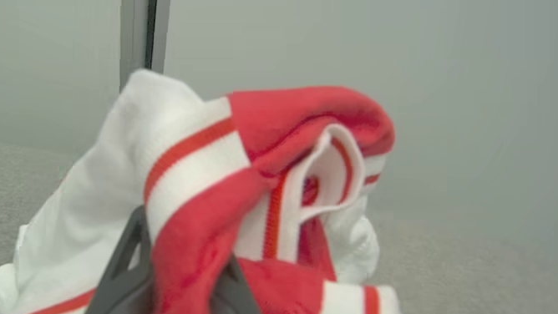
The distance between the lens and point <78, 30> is 539 millimetres.
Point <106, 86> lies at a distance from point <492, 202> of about 601 millimetres.
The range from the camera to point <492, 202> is 689 millimetres.
